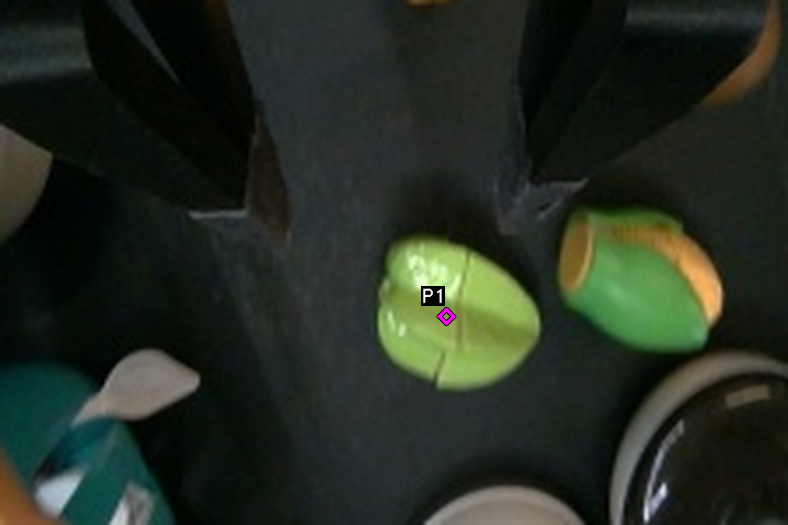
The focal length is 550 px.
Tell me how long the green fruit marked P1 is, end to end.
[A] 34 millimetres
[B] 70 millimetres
[B] 70 millimetres
